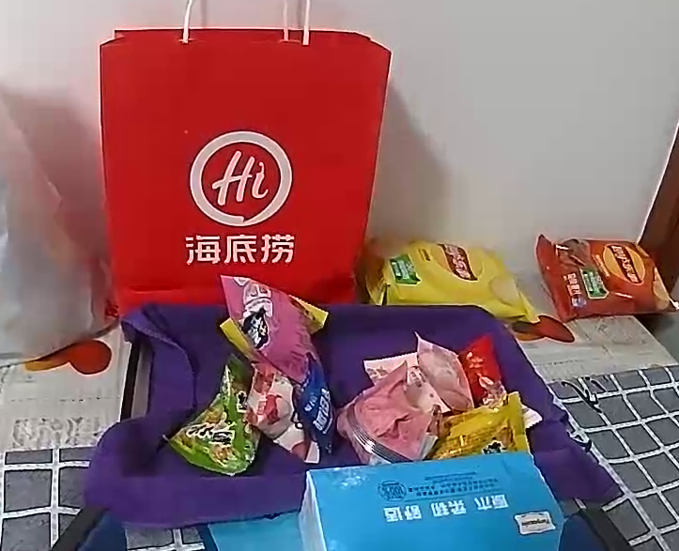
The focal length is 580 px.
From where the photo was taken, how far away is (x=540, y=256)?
0.698 meters

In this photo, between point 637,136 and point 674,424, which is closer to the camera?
point 674,424

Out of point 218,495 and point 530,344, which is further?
point 530,344

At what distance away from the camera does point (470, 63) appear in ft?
1.859

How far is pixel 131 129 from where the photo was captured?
423 mm

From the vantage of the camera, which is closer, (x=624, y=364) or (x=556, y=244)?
(x=624, y=364)

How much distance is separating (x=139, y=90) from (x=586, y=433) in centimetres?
46.3

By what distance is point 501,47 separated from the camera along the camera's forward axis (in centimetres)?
56.4

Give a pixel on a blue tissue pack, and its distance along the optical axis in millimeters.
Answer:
[434,531], 298 millimeters

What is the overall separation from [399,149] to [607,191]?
0.299 meters

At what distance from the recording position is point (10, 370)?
1.490 ft

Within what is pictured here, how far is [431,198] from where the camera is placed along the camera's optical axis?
64.4 centimetres

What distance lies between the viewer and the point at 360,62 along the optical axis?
1.427 feet

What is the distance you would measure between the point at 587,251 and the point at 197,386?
0.499m

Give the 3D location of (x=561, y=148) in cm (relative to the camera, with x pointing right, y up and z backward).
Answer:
(26.3, 15.8, -64.9)

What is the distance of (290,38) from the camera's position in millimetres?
500

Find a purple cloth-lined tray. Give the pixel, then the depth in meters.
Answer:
(157, 485), 0.329 meters

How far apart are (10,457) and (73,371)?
12.0cm

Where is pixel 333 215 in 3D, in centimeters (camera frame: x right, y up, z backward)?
(-0.5, 5.2, -50.1)
